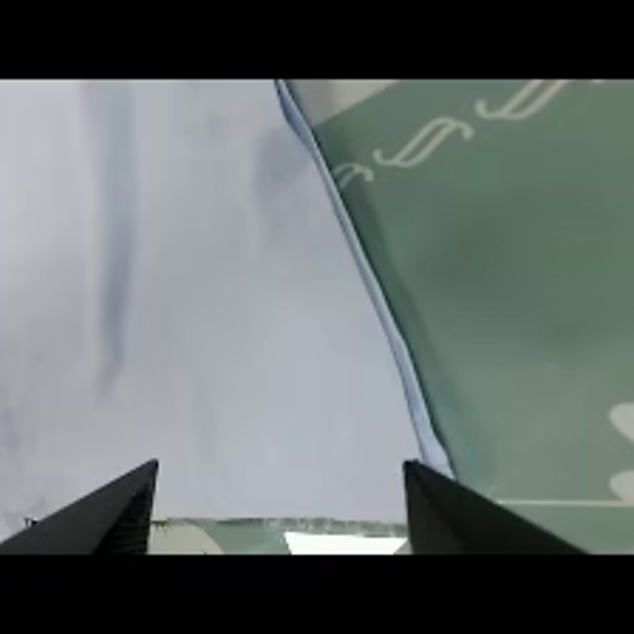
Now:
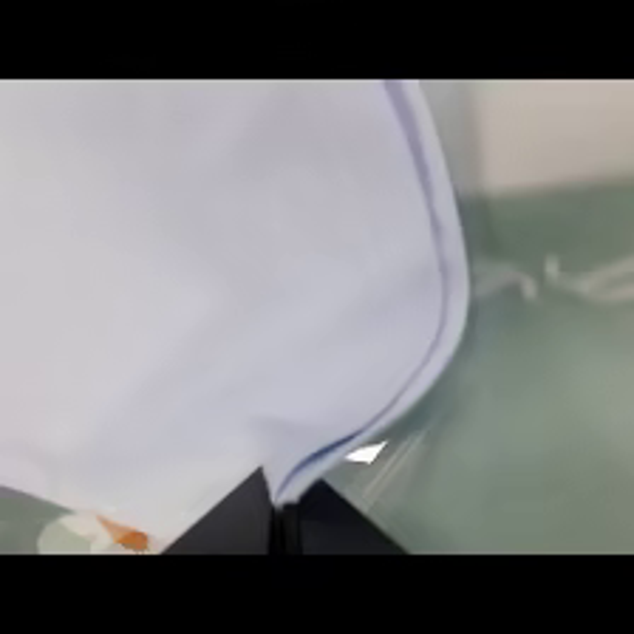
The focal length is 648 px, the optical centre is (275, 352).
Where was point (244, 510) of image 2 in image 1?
on the gripper
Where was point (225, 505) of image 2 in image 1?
on the gripper
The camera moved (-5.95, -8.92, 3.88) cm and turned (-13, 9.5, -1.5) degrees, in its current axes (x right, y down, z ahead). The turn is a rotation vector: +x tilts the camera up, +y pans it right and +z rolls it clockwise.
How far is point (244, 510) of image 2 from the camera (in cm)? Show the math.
In image 1: it moves with the camera, so can't triangulate
Depth by eye ≈ 15.3 cm
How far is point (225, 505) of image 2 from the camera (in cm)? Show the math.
In image 1: it moves with the camera, so can't triangulate
Depth by eye ≈ 15.7 cm
